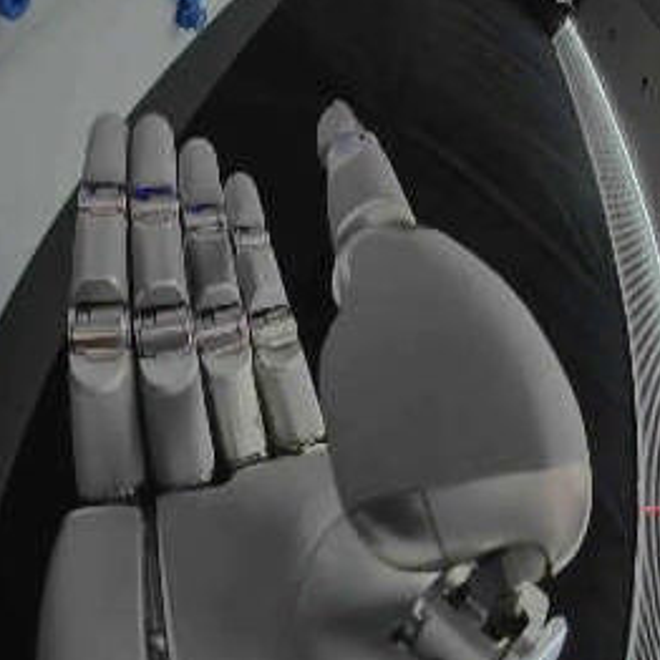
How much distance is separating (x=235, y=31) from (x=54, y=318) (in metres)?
0.359

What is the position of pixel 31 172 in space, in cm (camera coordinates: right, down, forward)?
(-16.5, -6.1, 13.4)

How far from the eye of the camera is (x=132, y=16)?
0.494ft

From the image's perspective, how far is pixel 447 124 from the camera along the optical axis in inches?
38.99

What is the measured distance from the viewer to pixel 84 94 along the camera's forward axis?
147 mm

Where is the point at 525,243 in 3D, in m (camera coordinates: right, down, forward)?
(0.623, -0.202, 0.958)

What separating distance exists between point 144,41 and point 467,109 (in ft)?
3.908

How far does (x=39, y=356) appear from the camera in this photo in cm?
22.2

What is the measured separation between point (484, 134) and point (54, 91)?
1257 mm

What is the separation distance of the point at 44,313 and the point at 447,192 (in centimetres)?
93.5

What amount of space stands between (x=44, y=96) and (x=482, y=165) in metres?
1.150

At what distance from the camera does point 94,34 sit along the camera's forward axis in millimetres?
128

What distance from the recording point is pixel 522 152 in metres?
1.125

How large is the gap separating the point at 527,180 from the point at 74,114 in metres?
1.326

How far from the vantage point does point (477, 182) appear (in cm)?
95.8

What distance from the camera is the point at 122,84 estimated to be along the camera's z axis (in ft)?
0.590

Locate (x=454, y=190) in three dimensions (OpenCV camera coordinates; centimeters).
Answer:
(36.7, -31.8, 91.0)

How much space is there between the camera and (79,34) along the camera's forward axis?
4.64 inches
